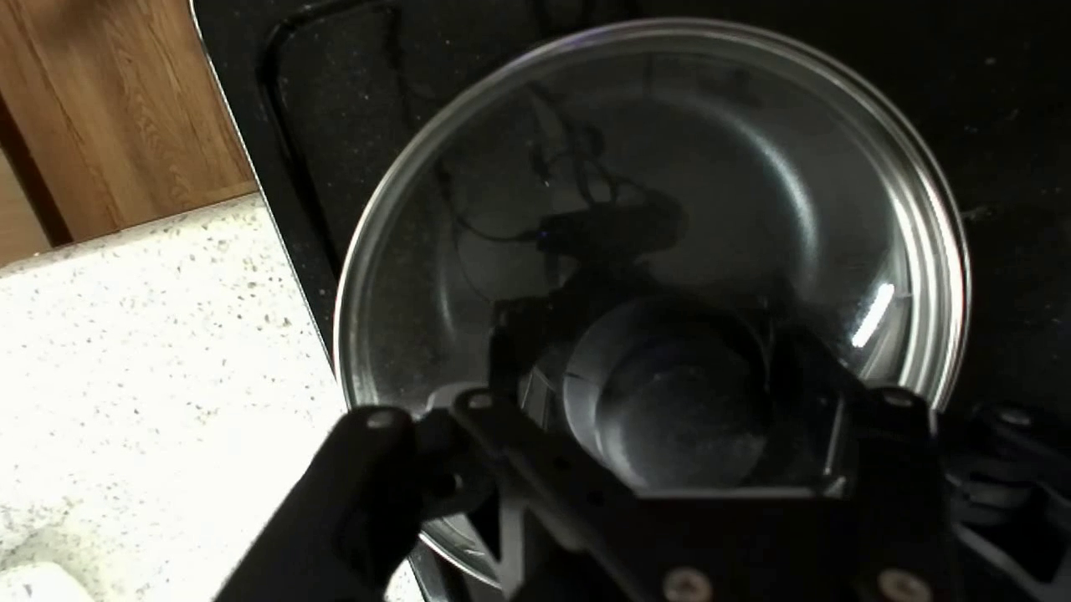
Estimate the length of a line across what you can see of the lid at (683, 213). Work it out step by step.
Real span ≈ 17.5 cm
Edges: (362, 219), (954, 209)
Apparent span = √((954 - 362)² + (219 - 209)²) = 592 px
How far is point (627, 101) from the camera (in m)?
0.233
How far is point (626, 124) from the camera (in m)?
0.238
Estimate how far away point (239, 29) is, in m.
0.253
